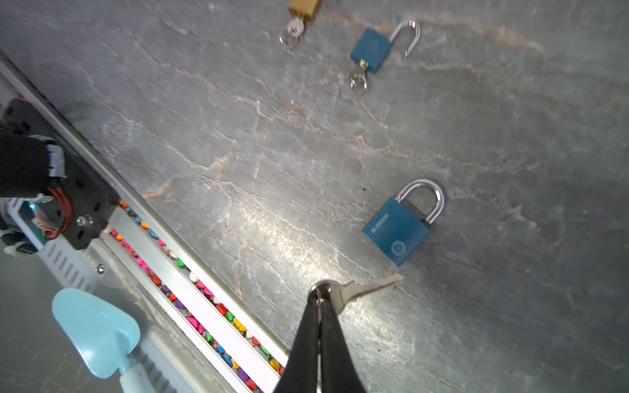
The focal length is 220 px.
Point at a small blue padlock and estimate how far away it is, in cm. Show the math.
Position in the image: (394, 230)
Edges: (380, 249), (437, 184)
Span in pixels = √((437 − 380)² + (249 − 184)²) = 86 px
Real span ≈ 6.3 cm
Depth = focal length × real span ÷ span in pixels = 220 × 6.3 ÷ 86 = 16.1 cm
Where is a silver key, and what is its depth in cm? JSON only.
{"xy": [339, 291], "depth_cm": 9.5}
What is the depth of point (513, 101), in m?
0.166
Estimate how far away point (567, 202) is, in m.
0.156
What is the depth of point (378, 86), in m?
0.187
